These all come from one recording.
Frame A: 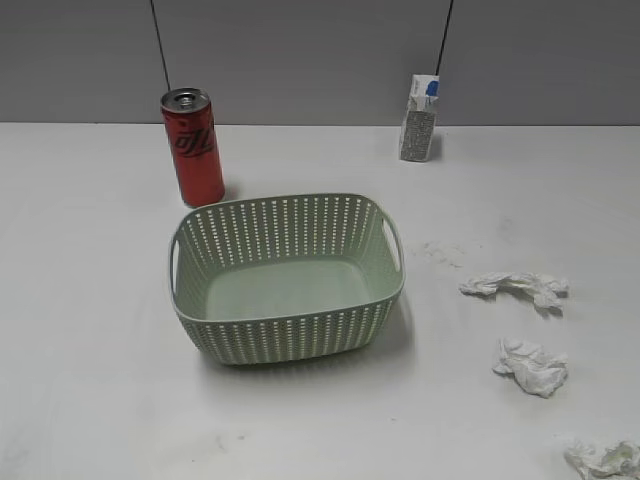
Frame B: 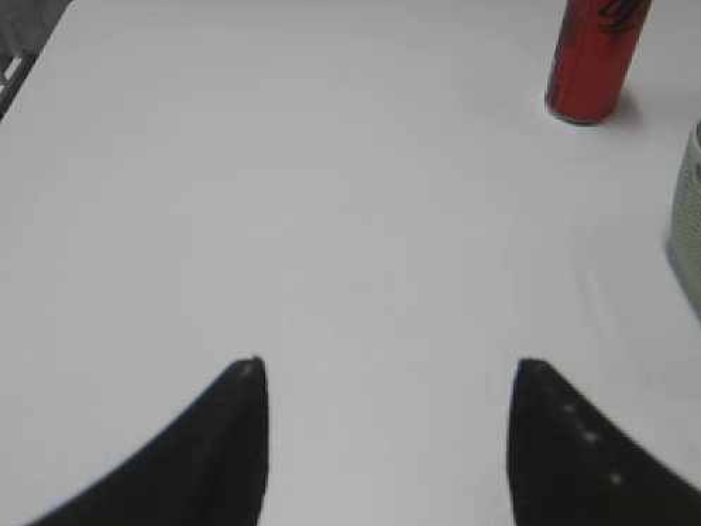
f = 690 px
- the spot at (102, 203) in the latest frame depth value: 0.528 m.
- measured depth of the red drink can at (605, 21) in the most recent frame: 0.495 m.
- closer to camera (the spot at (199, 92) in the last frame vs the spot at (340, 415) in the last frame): The spot at (340, 415) in the last frame.
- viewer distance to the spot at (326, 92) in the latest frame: 0.599 m.
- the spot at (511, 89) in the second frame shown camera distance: 0.584 m.
